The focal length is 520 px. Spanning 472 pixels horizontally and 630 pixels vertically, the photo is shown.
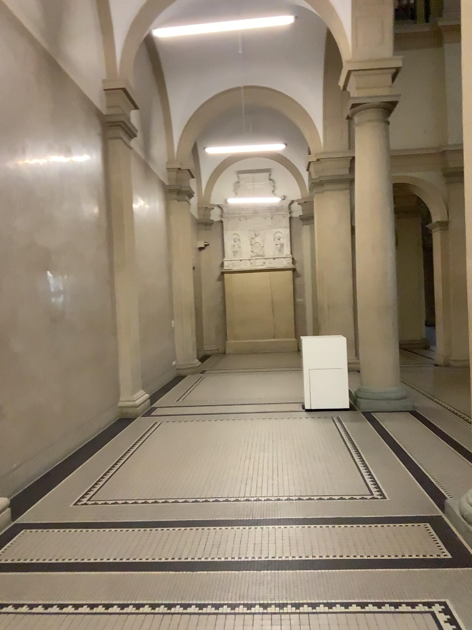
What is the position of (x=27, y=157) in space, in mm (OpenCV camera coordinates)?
(-1913, -1417, 4781)

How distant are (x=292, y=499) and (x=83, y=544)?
151cm

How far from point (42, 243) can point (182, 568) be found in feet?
10.7

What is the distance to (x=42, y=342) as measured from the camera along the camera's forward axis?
490cm

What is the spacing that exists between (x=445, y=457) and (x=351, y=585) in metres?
2.26

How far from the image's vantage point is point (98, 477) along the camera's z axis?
15.0 feet

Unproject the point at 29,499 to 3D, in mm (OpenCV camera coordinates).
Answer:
(-1633, 1466, 4129)

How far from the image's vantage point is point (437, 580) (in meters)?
2.75

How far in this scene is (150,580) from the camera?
9.41 ft

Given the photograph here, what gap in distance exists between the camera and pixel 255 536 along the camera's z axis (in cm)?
335

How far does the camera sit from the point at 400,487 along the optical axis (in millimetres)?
4039

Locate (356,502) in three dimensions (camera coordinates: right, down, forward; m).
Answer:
(0.87, 1.37, 3.81)

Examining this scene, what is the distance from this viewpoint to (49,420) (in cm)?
489

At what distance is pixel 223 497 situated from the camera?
13.3ft

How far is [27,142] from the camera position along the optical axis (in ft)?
15.7
